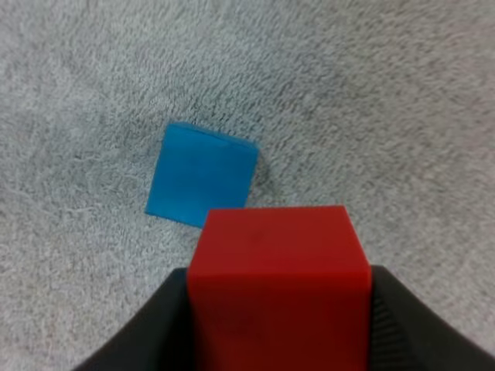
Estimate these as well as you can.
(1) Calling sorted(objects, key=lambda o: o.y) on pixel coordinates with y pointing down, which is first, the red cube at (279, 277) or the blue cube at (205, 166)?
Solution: the blue cube
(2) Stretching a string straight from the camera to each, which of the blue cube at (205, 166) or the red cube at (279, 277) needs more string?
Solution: the blue cube
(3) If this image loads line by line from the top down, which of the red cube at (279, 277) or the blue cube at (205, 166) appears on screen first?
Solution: the blue cube
